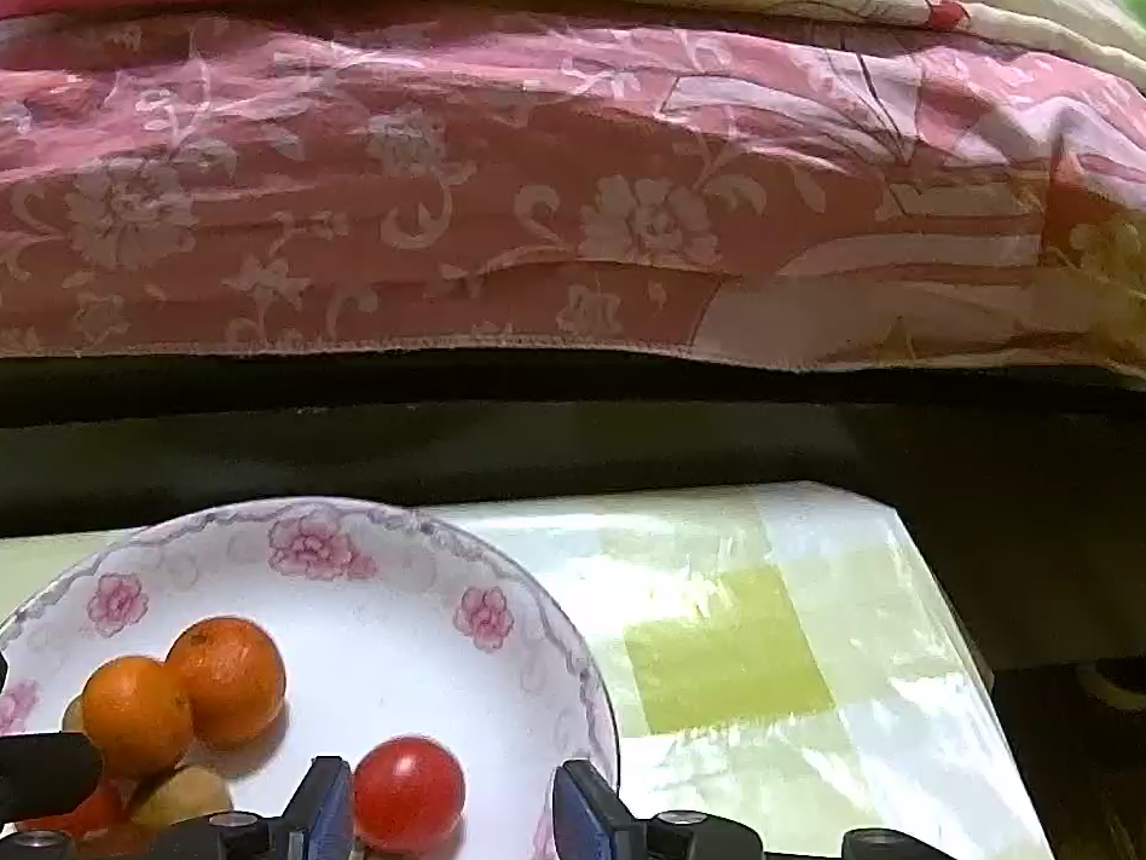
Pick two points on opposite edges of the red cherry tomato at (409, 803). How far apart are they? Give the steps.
True size ≈ 2.8 cm
Endpoints: (409, 736), (409, 854)
Size in the image = 854 − 736 = 118 px
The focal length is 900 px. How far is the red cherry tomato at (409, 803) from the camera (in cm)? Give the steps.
Distance = focal length × true size ÷ size in the image = 900 × 2.8 ÷ 118 = 21.4 cm
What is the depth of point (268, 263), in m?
0.27
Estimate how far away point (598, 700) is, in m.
0.21
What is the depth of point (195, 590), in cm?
27.1
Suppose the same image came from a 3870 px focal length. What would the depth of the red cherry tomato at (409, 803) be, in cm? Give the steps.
Distance = focal length × true size ÷ size in the image = 3870 × 2.8 ÷ 118 = 91.8 cm
